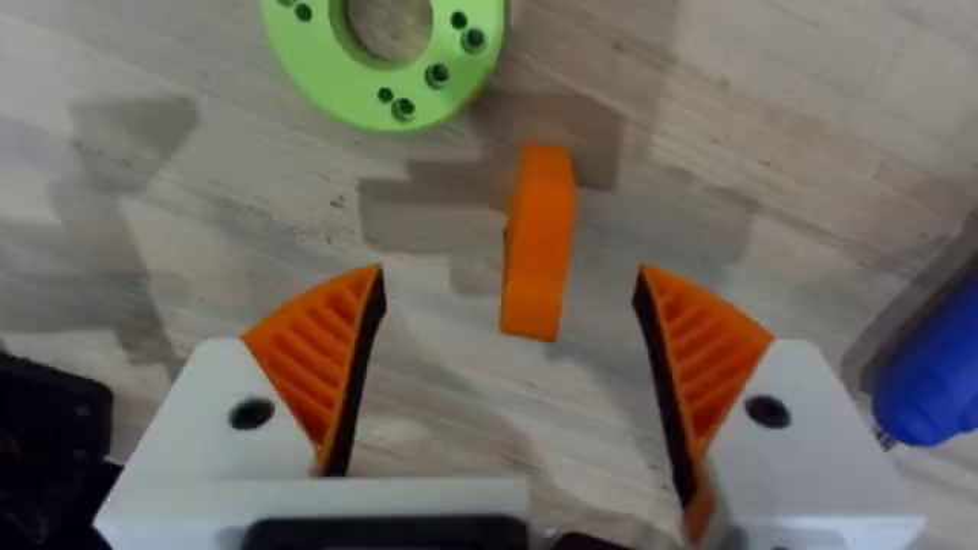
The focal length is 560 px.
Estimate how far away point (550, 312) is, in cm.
18.9
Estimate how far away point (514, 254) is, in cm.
19.3
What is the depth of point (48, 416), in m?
0.335
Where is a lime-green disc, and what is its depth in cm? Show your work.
Location: (391, 97)
Edge pixels: (283, 65), (494, 65)
Size in pixels = 494 − 283 = 211 px
True size ≈ 8.2 cm
Depth = focal length × true size ÷ size in pixels = 560 × 8.2 ÷ 211 = 21.8 cm
